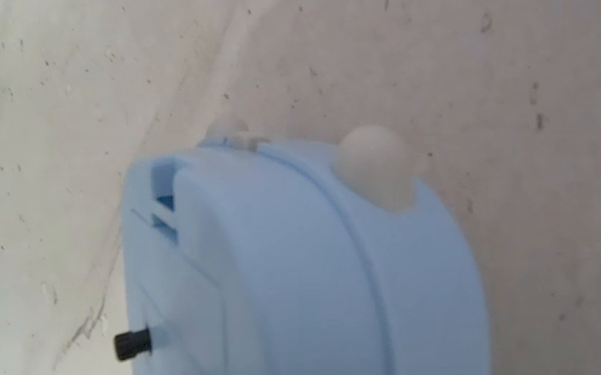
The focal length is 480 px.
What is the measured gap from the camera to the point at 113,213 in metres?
0.195

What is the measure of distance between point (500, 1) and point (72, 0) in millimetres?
161

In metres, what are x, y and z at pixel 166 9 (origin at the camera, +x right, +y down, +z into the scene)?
(-0.043, -0.054, 0.155)

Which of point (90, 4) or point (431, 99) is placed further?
point (90, 4)

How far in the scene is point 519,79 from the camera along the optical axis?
0.319 ft

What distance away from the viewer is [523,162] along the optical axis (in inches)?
3.90

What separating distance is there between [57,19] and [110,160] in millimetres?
60

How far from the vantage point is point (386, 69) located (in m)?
0.114

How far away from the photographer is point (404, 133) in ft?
0.371

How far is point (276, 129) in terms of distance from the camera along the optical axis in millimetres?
136

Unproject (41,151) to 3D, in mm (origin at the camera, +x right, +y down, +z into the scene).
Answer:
(-122, -16, 223)

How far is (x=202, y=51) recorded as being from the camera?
149mm

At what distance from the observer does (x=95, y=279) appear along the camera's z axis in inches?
8.35

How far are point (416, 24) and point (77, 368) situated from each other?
0.223 meters

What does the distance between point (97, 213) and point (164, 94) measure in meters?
0.068

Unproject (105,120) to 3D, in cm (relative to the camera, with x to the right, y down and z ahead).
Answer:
(-7.6, -2.4, 18.7)

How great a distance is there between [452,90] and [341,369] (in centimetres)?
6.4

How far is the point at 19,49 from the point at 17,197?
7.2cm

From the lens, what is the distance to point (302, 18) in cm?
12.5

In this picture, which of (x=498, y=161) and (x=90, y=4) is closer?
(x=498, y=161)
